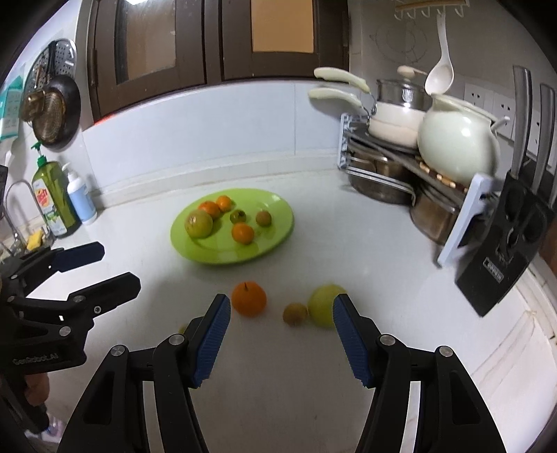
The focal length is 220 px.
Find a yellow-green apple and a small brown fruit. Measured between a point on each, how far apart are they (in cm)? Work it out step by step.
Yellow-green apple: at (326, 305), depth: about 21.3 cm
Small brown fruit: at (295, 314), depth: about 22.3 cm
Offset in the image plane: about 3.4 cm
Depth offset = 22.3 - 21.3 = 1.0 cm
Straight-line distance = sqrt(offset in the image plane^2 + depth offset^2) = sqrt(3.4^2 + 1.0^2) = 3.5 cm
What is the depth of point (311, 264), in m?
0.307
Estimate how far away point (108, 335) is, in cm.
20.3
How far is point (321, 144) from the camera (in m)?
0.539
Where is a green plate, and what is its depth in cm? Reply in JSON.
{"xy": [275, 237], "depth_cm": 32.8}
